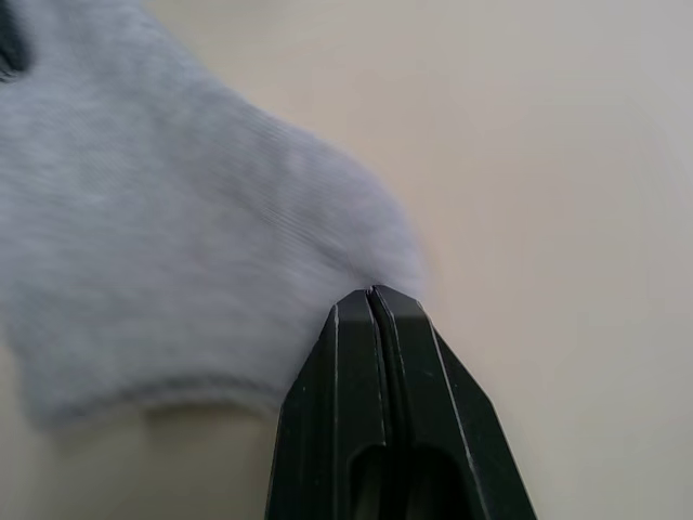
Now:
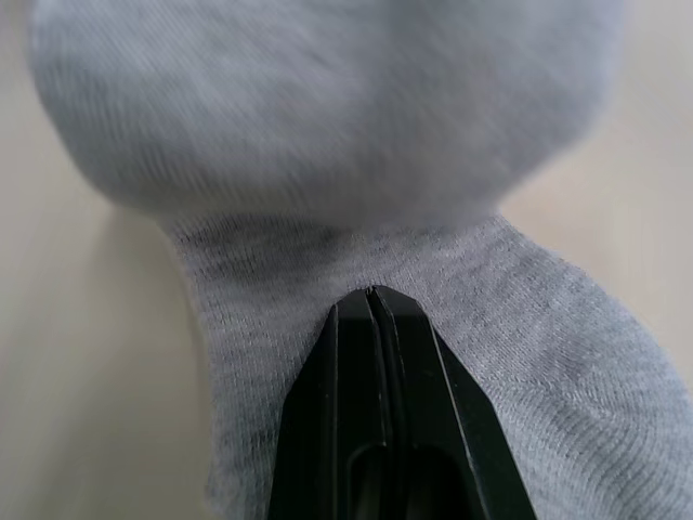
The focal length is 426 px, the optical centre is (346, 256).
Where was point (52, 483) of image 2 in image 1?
out of view
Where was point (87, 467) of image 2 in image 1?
out of view
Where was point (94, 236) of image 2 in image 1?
out of view
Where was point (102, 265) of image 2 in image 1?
out of view
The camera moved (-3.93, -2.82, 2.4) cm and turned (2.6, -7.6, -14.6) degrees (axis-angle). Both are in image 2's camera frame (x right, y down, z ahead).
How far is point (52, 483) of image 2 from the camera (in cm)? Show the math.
Same point in image 1: out of view, so can't triangulate
Depth ≈ 8.6 cm
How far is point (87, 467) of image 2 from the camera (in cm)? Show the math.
Same point in image 1: out of view, so can't triangulate
Depth ≈ 8.6 cm
